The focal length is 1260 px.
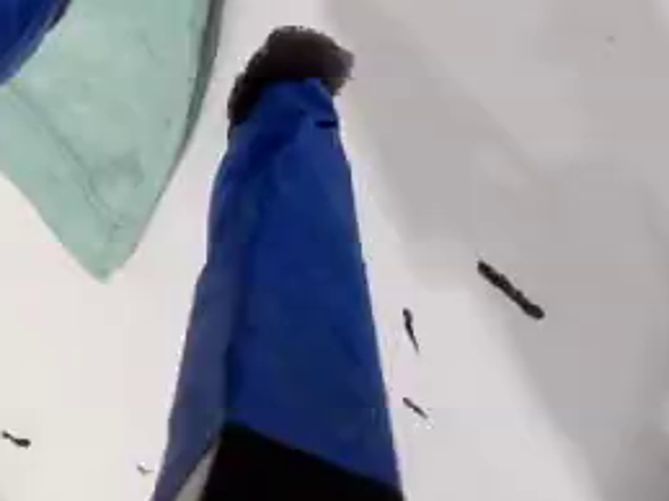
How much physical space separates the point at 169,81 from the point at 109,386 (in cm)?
8.5

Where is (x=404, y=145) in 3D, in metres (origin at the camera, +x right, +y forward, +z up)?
(0.014, 0.263, 0.022)

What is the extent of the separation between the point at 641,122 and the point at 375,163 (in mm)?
56

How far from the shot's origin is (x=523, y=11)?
244mm

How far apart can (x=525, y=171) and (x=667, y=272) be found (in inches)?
1.27

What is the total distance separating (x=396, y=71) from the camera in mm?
259

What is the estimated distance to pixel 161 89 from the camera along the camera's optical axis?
0.287 metres

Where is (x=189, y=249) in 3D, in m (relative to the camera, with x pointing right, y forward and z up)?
(-0.034, 0.296, 0.000)

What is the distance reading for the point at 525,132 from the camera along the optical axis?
9.85 inches

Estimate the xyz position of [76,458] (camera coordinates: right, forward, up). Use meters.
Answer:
(-0.069, 0.337, -0.055)

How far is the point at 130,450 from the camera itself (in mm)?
327

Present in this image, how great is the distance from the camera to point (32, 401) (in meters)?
0.339

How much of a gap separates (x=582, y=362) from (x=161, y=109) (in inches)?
4.26

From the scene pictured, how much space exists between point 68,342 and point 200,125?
7.6 cm

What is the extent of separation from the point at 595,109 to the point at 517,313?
0.045 meters

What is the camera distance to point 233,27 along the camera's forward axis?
27.3 cm

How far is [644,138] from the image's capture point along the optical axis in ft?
0.787

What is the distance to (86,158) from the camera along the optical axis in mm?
305
